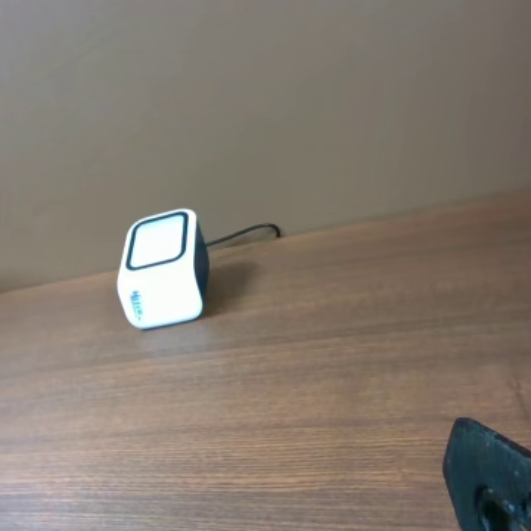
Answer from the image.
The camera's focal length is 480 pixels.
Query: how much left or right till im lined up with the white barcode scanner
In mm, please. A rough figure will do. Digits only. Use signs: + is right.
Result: -56
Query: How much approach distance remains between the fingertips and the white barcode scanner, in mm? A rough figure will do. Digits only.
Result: 393
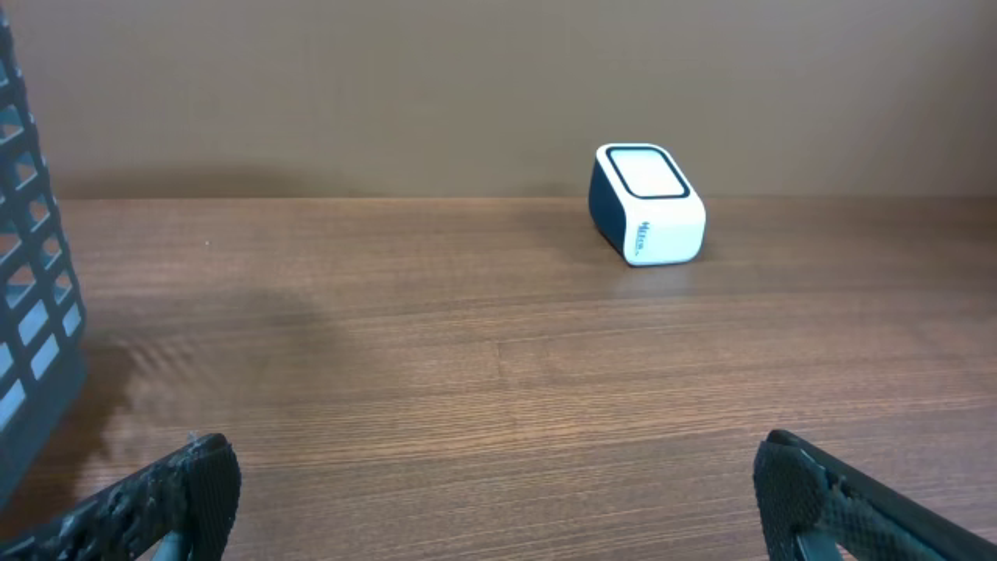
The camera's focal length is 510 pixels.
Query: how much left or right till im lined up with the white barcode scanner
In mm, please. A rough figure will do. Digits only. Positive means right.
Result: +136
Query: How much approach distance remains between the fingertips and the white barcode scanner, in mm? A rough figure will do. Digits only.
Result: 392
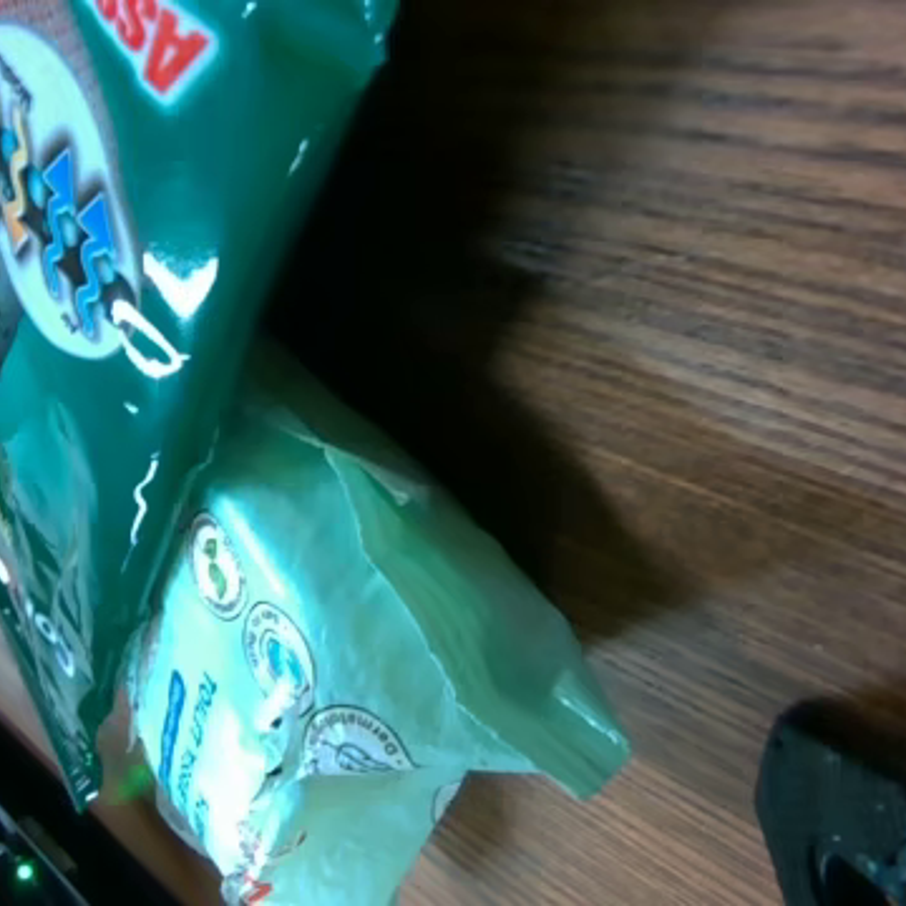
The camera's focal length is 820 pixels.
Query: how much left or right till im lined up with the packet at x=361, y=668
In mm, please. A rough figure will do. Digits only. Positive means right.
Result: -1
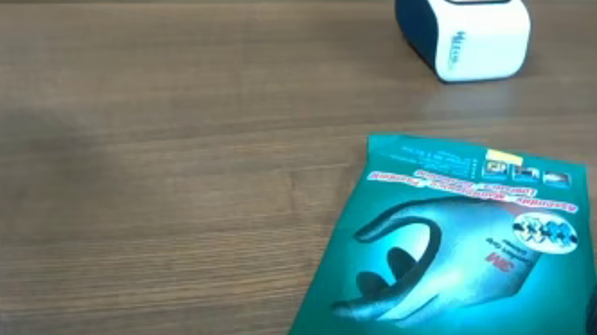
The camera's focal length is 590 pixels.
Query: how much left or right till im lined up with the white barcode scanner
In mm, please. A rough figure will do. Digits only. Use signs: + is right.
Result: +136
